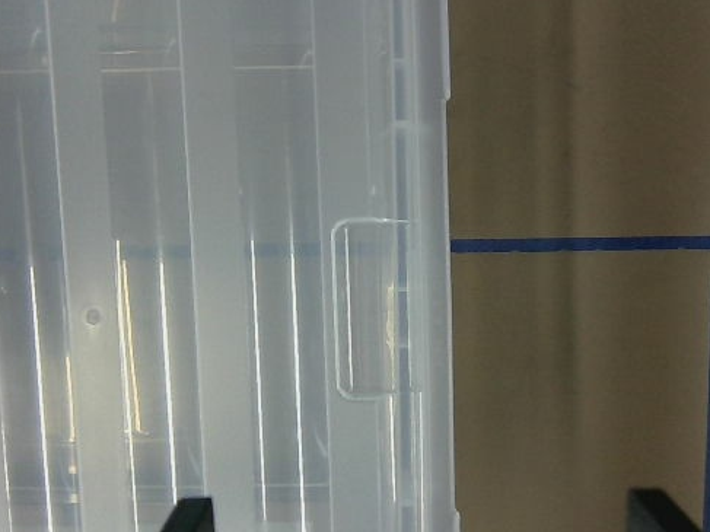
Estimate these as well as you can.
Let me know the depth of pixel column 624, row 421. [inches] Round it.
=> Approximately 20 inches
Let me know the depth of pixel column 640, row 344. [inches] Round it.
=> Approximately 20 inches
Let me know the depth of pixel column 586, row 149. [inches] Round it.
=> Approximately 19 inches
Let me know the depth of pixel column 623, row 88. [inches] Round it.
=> Approximately 19 inches
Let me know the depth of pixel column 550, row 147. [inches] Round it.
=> Approximately 19 inches
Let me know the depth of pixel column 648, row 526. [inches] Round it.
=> Approximately 5 inches
